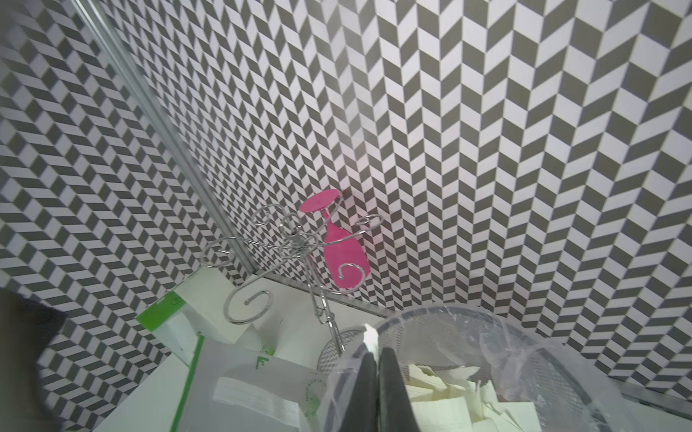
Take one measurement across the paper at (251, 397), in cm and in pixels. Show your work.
Actual size ≈ 13.1 cm
Edge pixels: (216, 386), (301, 415)
Apparent size = √((301 - 216)² + (415 - 386)²) = 90 px
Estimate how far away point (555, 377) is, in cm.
21.3
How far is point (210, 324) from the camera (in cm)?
45.1
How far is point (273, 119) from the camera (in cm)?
44.9
